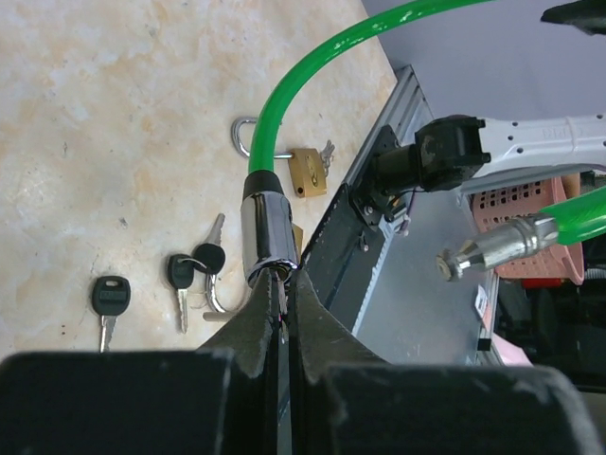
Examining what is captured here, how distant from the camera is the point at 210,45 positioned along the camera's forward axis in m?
0.40

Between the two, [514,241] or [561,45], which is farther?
[561,45]

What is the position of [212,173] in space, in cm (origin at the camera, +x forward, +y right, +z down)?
(37.8, -8.5, -5.0)

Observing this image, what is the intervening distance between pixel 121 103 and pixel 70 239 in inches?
4.54

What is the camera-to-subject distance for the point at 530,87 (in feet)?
2.47

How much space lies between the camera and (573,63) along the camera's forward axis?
0.70 meters

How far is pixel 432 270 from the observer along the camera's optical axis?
74.0 centimetres

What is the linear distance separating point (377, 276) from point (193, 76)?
0.36 m

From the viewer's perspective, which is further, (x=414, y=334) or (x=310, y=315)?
(x=414, y=334)

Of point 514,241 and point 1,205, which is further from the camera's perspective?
point 1,205

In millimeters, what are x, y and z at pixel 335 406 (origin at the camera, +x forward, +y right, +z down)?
(39, 3, 17)

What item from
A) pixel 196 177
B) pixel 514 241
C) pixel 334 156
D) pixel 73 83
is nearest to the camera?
pixel 514 241

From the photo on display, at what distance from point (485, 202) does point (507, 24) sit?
1.281 feet

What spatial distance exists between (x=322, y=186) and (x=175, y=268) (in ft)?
0.73

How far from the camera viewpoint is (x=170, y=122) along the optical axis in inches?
13.74

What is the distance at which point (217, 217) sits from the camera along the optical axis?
0.37 m

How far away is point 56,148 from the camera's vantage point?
0.27 metres

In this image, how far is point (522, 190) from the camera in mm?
904

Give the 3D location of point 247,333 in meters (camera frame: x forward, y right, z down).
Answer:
(0.096, -0.013, 0.025)

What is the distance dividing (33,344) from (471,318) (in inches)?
32.12

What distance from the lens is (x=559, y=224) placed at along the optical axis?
14.9cm

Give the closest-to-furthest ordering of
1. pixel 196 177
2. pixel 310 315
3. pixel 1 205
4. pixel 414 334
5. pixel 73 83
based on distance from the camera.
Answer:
pixel 310 315, pixel 1 205, pixel 73 83, pixel 196 177, pixel 414 334

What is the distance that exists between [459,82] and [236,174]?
1.923 ft
